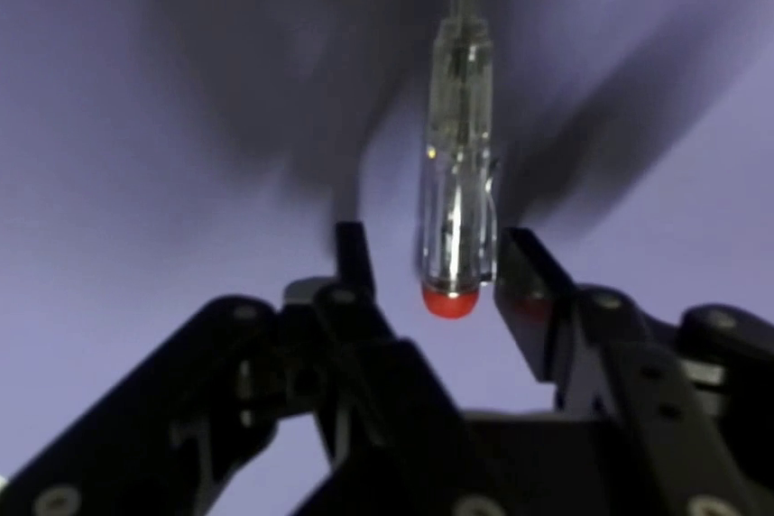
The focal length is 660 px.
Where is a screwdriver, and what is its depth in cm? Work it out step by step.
Position in the image: (459, 216)
Edges: (429, 92), (492, 92)
Size in the image = 492 - 429 = 63 px
Real size ≈ 1.5 cm
Distance from the camera = focal length * real size / size in the image = 660 * 1.5 / 63 = 15.7 cm
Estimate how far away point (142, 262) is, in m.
0.188
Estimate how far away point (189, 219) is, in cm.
18.1
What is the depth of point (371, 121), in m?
0.167
